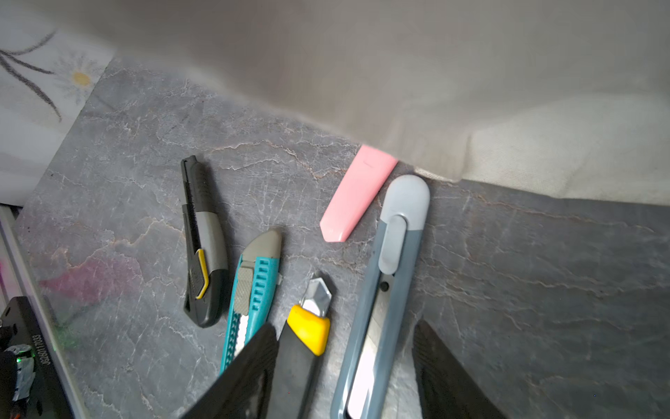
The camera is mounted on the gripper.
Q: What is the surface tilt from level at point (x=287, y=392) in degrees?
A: 6°
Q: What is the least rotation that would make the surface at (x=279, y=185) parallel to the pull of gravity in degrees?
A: 90°
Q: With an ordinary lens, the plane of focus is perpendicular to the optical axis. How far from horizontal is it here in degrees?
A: 26°
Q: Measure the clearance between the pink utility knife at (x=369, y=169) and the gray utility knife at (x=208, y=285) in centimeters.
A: 8.3 cm
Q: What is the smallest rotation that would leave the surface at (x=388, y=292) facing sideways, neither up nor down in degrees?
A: 85°
